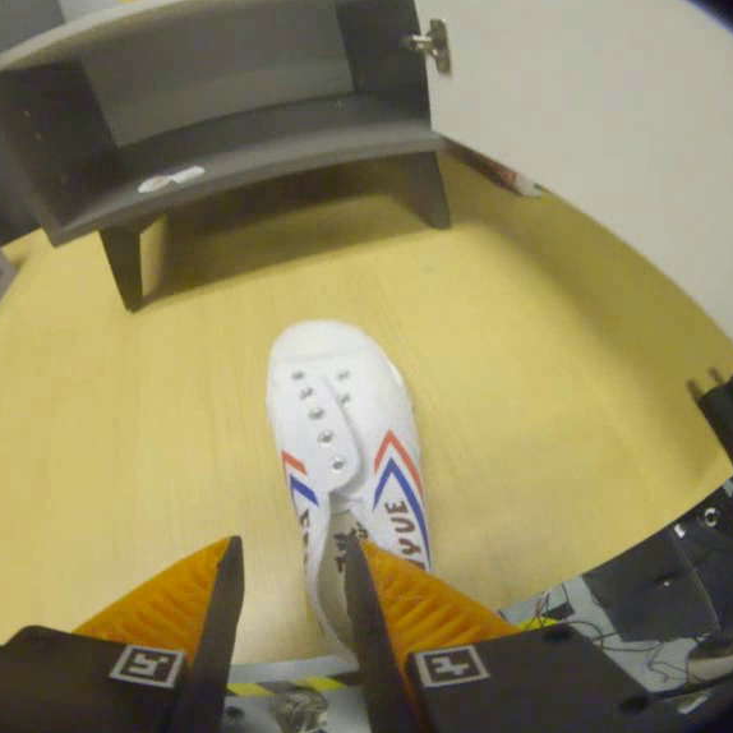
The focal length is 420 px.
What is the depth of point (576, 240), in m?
0.361
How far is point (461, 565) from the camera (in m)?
0.218
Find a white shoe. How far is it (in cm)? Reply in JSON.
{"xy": [339, 396], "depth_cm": 23.2}
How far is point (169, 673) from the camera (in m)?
0.060
